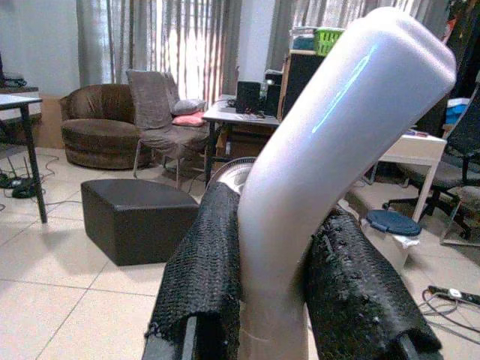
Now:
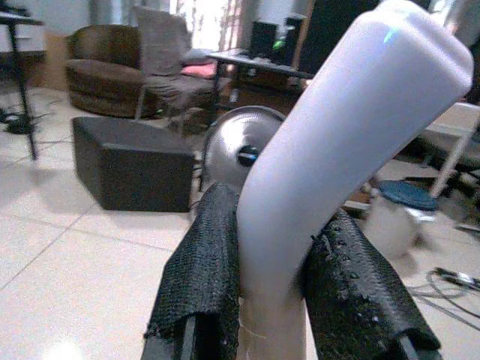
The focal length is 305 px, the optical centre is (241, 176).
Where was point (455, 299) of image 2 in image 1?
[450, 315]
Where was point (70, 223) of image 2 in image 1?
[89, 284]
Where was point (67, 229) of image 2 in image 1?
[87, 289]
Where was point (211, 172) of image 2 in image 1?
hidden
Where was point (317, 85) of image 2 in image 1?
on the gripper
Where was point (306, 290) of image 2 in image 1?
on the gripper
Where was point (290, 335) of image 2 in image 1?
on the gripper
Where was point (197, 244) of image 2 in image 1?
on the gripper
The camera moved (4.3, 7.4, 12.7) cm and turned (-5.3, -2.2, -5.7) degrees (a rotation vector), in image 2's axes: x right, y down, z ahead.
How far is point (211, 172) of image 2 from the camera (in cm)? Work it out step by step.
In image 1: hidden, so can't triangulate
Depth ~ 126.1 cm
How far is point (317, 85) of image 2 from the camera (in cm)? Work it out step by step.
In image 1: it moves with the camera, so can't triangulate
Depth ~ 6.6 cm
